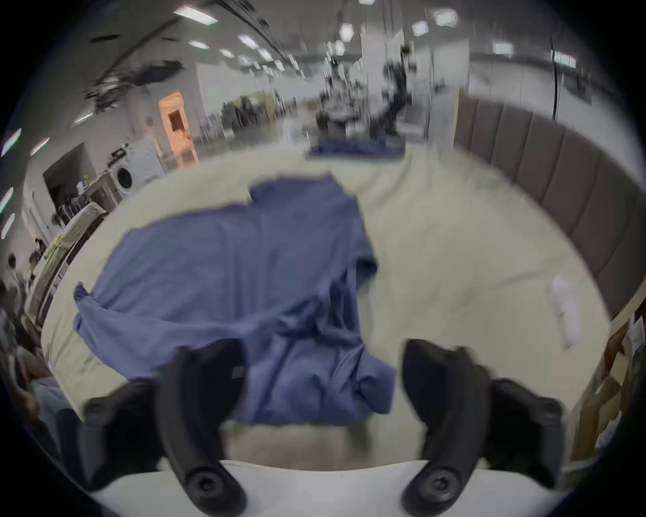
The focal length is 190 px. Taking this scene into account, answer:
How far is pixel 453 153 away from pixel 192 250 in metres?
0.788

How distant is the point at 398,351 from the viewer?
15.2cm

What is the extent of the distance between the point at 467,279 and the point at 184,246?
41.7cm

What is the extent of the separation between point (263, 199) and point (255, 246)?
115mm

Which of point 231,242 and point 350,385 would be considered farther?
point 231,242

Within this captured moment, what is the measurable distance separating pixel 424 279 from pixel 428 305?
0.034 m

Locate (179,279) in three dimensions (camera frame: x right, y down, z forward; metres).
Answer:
(-0.200, 0.028, 0.217)

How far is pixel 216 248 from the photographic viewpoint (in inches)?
9.76

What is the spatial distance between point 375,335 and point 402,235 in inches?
5.79

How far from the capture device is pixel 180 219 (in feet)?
1.070

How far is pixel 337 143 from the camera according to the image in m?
0.523

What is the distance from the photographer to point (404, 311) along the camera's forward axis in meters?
0.177

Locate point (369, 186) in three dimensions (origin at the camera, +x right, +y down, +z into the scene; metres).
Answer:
(0.089, -0.139, 0.344)

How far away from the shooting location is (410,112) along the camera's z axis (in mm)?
2780

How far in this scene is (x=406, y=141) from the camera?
22.42 inches

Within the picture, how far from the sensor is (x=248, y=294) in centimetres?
19.5

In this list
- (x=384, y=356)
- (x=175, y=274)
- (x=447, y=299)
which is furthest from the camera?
(x=175, y=274)

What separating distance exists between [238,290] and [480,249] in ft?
1.085

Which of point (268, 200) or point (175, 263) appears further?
point (268, 200)

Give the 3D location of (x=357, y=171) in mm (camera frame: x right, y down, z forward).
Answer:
(77, -193, 394)

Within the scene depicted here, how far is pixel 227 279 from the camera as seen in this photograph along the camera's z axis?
20.8 cm

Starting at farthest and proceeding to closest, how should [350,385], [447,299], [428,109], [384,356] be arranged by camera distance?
[428,109], [447,299], [384,356], [350,385]

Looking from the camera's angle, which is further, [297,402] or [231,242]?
[231,242]
